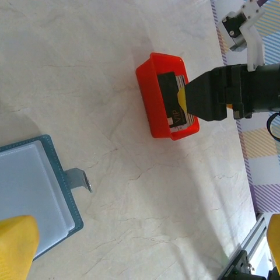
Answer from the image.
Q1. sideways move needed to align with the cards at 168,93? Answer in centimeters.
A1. 2.8 cm right

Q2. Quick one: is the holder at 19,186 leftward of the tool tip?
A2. yes

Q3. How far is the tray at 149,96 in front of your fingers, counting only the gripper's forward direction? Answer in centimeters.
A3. 27.2 cm

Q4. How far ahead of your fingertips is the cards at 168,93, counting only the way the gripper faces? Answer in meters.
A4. 0.282 m

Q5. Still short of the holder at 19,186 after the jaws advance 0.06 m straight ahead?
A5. yes

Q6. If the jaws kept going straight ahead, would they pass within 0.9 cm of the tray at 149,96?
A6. no

